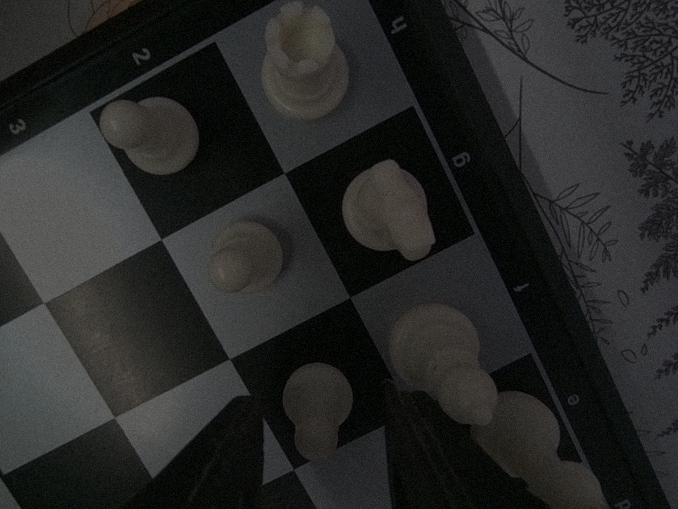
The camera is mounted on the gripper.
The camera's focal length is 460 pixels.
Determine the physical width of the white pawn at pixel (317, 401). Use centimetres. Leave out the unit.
1.5
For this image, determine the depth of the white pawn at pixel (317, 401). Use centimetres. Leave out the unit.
10.2
